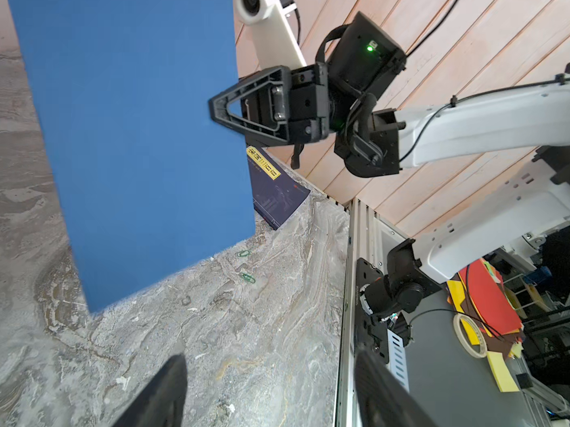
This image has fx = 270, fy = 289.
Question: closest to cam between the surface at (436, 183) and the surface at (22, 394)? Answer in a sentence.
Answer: It looks like the surface at (22, 394) is nearer.

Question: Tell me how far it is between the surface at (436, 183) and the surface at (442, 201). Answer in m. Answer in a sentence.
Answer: The distance is about 0.056 meters.

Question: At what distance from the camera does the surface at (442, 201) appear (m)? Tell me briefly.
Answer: Around 0.726 meters.

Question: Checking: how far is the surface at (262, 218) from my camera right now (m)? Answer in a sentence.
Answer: The depth is 0.518 meters.

